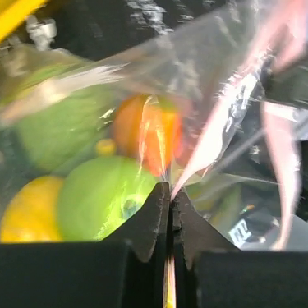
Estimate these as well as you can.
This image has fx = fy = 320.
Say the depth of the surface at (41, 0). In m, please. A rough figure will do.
0.27 meters
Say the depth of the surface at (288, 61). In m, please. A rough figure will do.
0.14 meters
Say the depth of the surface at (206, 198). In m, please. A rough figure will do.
0.43 meters
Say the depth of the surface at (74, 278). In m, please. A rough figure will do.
0.03 meters
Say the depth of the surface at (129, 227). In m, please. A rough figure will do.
0.09 meters
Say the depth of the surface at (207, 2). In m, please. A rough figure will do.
0.44 meters
